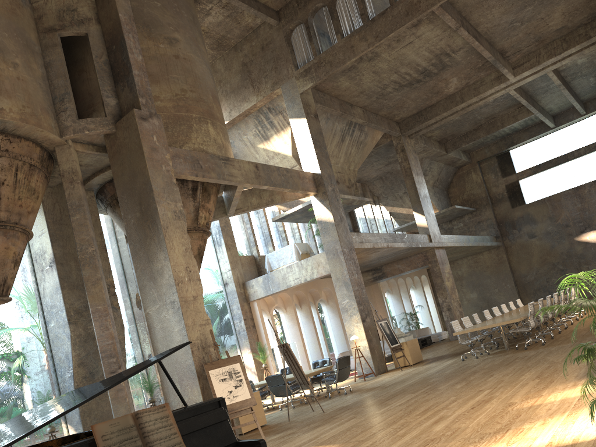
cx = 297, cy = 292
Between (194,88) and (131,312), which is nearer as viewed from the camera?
(194,88)

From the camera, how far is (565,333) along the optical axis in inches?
511

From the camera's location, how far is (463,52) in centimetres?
1691

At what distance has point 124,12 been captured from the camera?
10028 mm

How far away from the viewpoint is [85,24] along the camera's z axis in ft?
33.1

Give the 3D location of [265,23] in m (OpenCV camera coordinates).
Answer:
(-1.02, -8.50, 16.15)

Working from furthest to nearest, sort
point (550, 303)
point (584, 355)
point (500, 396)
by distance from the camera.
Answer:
point (550, 303) > point (500, 396) > point (584, 355)

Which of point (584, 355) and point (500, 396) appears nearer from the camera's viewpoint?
point (584, 355)

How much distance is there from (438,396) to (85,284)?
22.2 feet

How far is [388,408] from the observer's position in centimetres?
875

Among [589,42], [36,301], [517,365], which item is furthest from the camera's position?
[36,301]

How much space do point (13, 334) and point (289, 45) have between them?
34387 millimetres

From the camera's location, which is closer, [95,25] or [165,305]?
[165,305]

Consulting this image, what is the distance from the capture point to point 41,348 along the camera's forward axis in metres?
44.7

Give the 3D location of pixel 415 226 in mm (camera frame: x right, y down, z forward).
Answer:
(6607, -3716, 28817)

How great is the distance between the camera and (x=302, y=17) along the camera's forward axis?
50.2 ft

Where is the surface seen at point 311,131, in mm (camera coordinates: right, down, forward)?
(397, -4873, 15497)

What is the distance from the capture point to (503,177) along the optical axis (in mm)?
28146

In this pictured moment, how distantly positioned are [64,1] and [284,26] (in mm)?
7472

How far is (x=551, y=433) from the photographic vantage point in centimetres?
496

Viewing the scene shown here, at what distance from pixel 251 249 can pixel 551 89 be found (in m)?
15.0

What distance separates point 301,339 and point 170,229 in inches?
419

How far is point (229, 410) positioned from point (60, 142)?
19.9 feet
